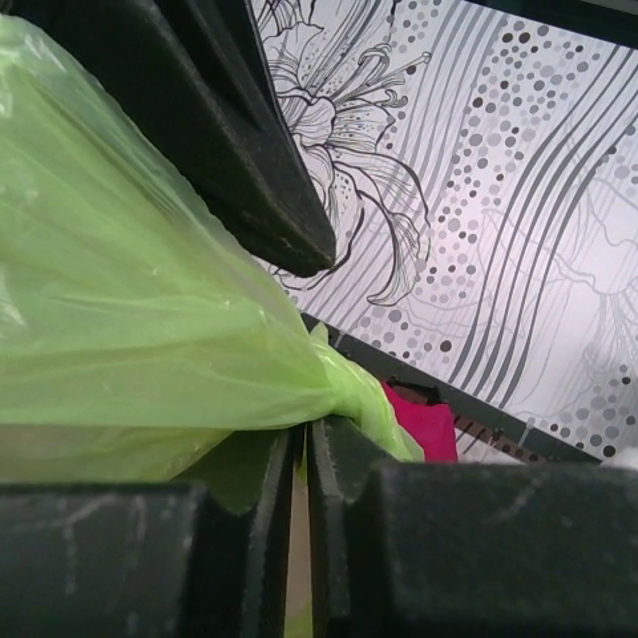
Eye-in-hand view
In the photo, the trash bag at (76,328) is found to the left of the gripper.
